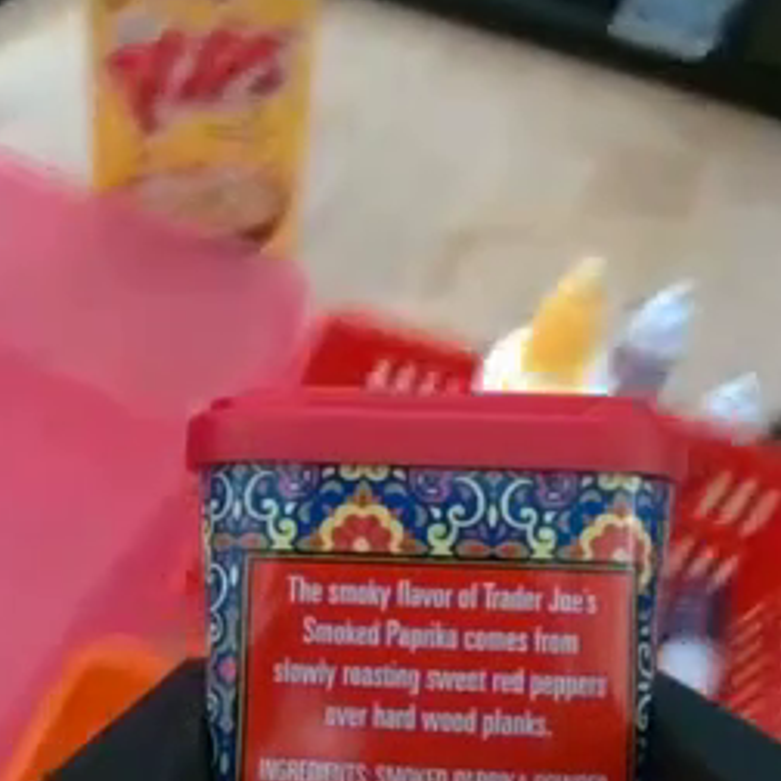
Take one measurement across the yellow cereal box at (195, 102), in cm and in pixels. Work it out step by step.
Actual size ≈ 7.2 cm
Edge pixels: (88, 102), (308, 102)
Size in pixels = 308 - 88 = 220 px
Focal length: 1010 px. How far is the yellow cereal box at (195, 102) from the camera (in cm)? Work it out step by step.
Distance from the camera = focal length * actual size / size in pixels = 1010 * 7.2 / 220 = 33.1 cm
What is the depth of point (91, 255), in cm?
29.7
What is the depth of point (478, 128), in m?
0.464
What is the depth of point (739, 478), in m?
0.270
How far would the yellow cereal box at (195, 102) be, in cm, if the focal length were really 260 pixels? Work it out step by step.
Distance from the camera = focal length * actual size / size in pixels = 260 * 7.2 / 220 = 8.5 cm
